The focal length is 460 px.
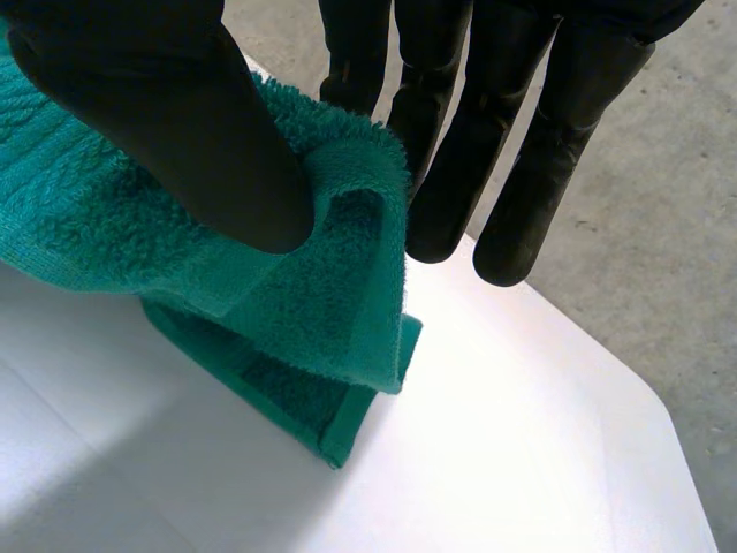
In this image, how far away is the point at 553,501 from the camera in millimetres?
300

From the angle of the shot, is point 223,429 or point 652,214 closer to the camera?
point 223,429

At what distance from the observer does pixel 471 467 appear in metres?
0.28

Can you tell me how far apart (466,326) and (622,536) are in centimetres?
19.0

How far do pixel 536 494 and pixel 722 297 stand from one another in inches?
16.87

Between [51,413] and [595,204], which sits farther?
[595,204]

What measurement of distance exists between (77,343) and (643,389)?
626mm

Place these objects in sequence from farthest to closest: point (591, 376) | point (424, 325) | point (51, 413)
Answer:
point (591, 376), point (424, 325), point (51, 413)

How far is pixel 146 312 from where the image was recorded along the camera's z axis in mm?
221

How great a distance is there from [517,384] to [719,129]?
38.5 centimetres

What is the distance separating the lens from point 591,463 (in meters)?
0.36

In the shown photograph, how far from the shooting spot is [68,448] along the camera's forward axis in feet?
0.54

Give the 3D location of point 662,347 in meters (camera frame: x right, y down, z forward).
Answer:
(0.393, 0.098, 0.593)

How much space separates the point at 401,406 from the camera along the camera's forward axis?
11.22 inches

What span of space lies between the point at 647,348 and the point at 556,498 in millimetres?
389

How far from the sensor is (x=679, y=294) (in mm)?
566

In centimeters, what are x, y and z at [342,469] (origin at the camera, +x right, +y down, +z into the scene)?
(-1.1, 9.8, 22.6)

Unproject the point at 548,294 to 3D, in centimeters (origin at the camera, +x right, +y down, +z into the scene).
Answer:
(25.5, 3.0, 62.7)

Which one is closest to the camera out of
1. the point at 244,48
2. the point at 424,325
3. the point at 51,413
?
the point at 51,413

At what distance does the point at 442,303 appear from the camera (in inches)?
16.77

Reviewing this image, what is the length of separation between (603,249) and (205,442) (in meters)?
0.55

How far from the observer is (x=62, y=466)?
0.520 feet

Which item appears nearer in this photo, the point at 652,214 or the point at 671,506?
the point at 671,506
